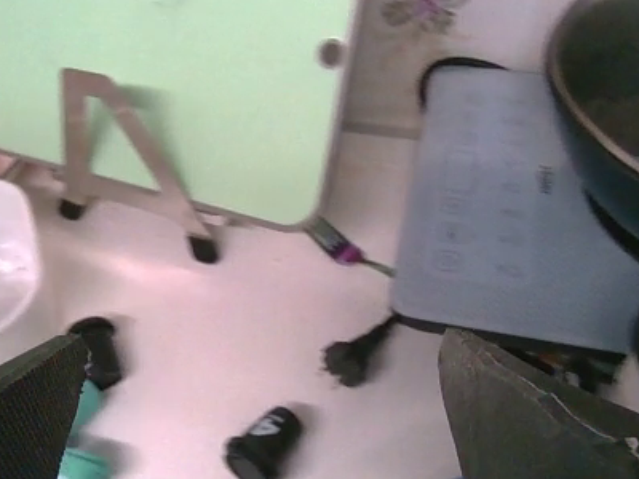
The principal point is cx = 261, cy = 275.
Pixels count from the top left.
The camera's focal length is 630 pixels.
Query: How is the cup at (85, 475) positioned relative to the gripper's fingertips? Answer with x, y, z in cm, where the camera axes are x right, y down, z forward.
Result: (-9.2, 9.3, 19.8)
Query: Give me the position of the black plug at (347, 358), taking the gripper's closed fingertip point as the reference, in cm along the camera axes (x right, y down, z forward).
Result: (5.8, 3.3, 23.8)
